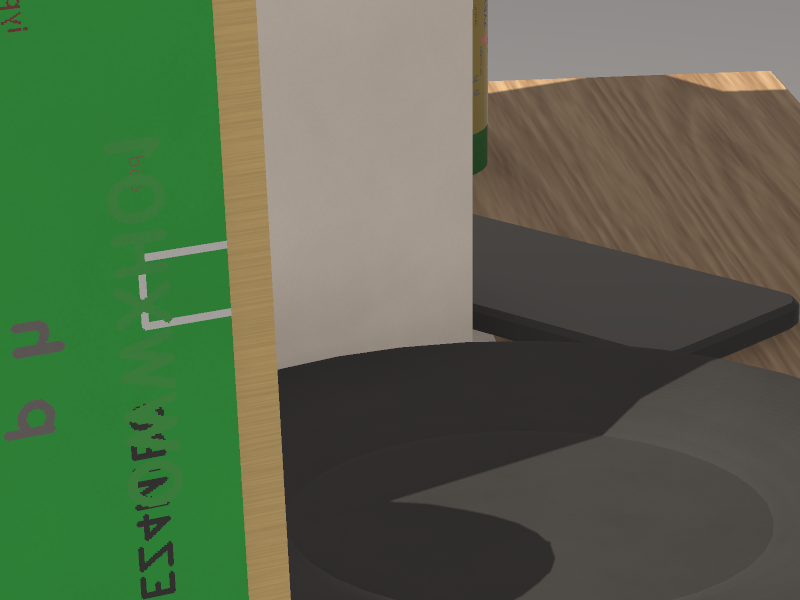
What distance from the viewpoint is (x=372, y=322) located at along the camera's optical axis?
0.982 meters

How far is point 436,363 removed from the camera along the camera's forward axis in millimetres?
964

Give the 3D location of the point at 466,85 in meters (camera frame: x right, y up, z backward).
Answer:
(0.019, 0.063, -0.983)

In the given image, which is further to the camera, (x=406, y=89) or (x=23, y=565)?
(x=406, y=89)

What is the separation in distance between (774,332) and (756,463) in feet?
0.398

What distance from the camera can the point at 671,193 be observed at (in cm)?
117.1

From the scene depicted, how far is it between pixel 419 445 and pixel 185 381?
30.5 cm

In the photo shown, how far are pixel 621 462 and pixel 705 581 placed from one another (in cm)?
8.3

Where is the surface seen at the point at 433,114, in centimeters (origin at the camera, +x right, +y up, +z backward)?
(1.0, 5.4, -97.8)

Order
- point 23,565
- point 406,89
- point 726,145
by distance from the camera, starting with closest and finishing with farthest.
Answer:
point 23,565
point 406,89
point 726,145

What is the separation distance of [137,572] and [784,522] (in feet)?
0.927

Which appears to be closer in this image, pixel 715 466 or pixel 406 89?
pixel 715 466

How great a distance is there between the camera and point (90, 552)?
2.048ft

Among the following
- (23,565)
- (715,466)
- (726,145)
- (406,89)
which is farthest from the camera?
(726,145)

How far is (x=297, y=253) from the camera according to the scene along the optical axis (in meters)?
0.958

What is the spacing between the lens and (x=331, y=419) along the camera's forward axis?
930 mm

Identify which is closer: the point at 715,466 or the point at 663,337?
the point at 715,466

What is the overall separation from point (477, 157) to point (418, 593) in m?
0.385

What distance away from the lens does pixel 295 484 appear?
2.944 feet

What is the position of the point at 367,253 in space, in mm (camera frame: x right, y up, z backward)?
(-9, 13, -975)

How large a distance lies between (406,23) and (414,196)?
0.172 feet

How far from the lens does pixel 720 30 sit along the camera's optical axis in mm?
5142

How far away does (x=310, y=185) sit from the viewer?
95.5 cm
